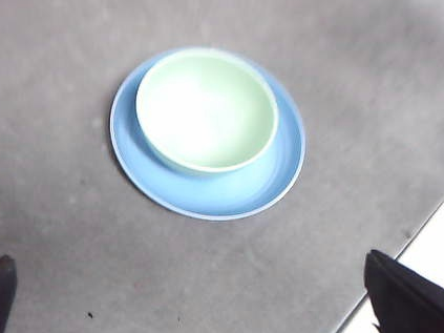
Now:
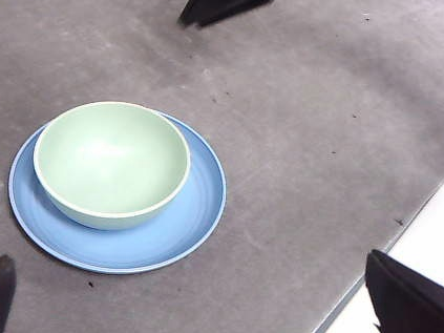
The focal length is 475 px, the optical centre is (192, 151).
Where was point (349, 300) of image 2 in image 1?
[348, 325]
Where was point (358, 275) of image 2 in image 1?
[359, 297]
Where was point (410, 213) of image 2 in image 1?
[419, 223]
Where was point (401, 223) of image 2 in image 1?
[408, 235]
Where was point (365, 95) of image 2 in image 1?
[386, 75]
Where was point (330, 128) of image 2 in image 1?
[343, 121]
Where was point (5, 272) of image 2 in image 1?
on the gripper
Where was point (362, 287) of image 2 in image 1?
[362, 309]
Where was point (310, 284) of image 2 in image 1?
[310, 308]
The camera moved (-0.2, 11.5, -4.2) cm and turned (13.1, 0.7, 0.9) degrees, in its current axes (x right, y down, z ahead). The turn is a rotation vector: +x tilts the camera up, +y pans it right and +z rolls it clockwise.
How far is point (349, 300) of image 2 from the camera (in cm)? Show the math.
Match in image 1: (348, 325)
Lens distortion: small
Without the rotation = (348, 325) rotated by (-13.1, -0.7, -0.9) degrees = (364, 458)
Parallax in y = 458 - 300 = 158 px
Pixels from centre = 458 - 151 = 307 px
Depth = (focal length * move down - pixels from centre * move ahead) / parallax = (475 * 11.5 - 307 * (-4.2)) / 158 = (5462.5 - (-1289.4)) / 158 = 6751.9 / 158 = 42.7 cm
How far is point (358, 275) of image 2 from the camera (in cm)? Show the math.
Match in image 1: (359, 297)
Lens distortion: small
Without the rotation = (359, 297) rotated by (-13.1, -0.7, -0.9) degrees = (373, 423)
Parallax in y = 423 - 275 = 148 px
Pixels from centre = 423 - 151 = 272 px
Depth = (focal length * move down - pixels from centre * move ahead) / parallax = (475 * 11.5 - 272 * (-4.2)) / 148 = (5462.5 - (-1142.4)) / 148 = 6604.9 / 148 = 44.6 cm
